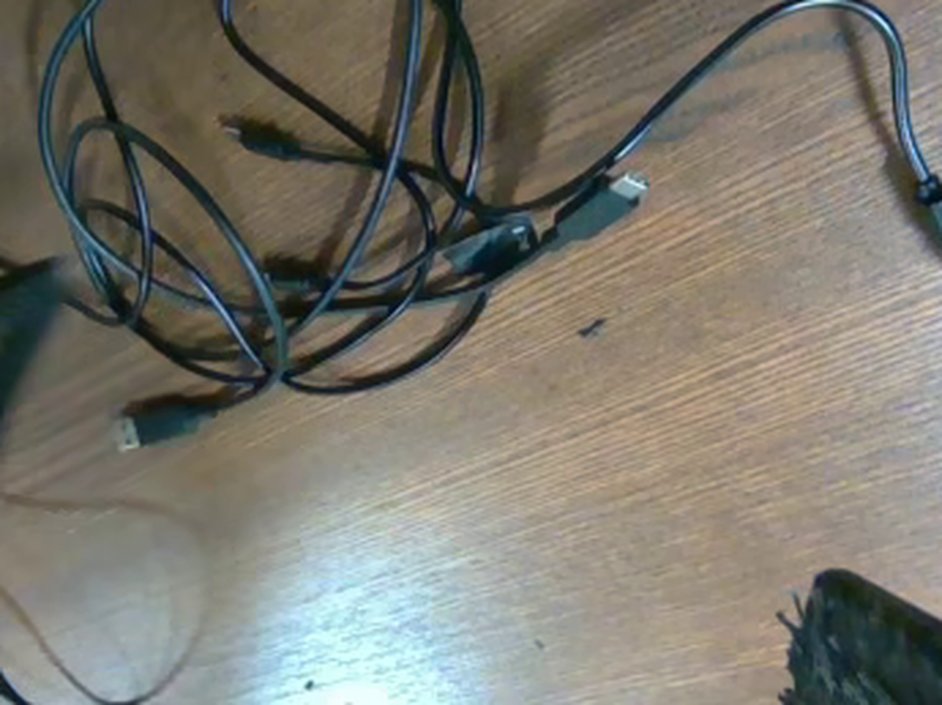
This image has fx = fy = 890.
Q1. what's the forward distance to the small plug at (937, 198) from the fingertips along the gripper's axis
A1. 15.6 centimetres

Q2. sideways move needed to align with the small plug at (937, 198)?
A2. 15.0 centimetres to the right

